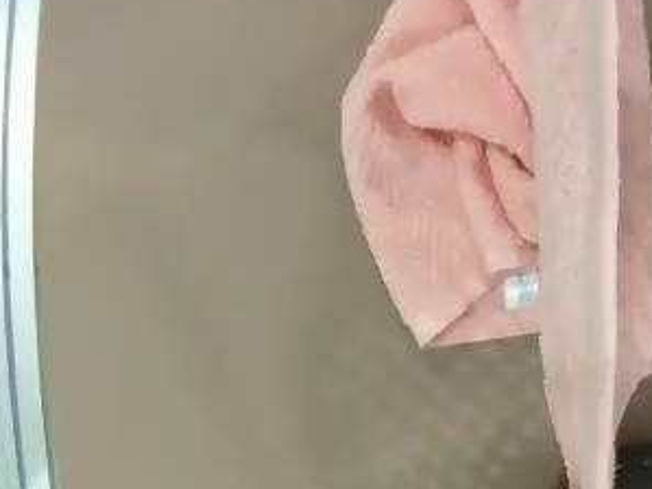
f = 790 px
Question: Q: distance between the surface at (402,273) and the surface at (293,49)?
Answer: 17.6 cm

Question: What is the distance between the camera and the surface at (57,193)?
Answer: 54.0 cm

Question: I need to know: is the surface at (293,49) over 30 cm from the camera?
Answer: yep

